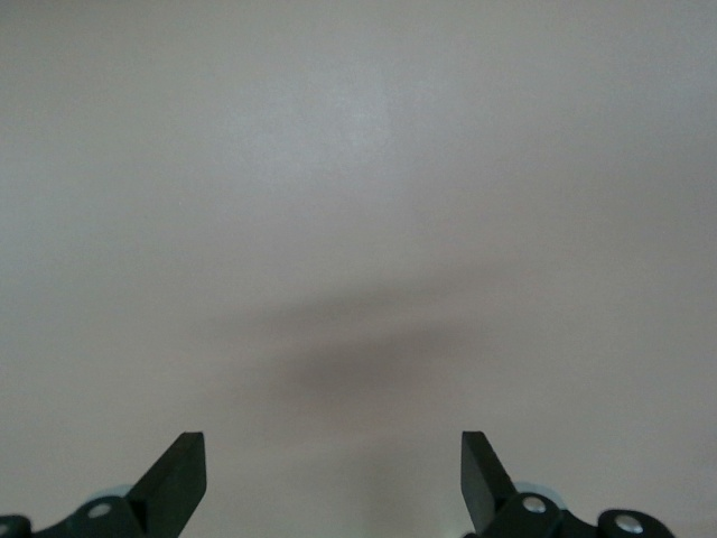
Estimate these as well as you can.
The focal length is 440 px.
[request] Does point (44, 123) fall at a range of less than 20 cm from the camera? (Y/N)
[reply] N.
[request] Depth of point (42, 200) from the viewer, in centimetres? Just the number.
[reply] 52.5
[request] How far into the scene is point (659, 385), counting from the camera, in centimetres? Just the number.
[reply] 58.2
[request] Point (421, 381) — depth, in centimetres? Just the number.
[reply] 57.6
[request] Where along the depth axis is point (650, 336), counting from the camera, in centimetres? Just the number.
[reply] 56.9
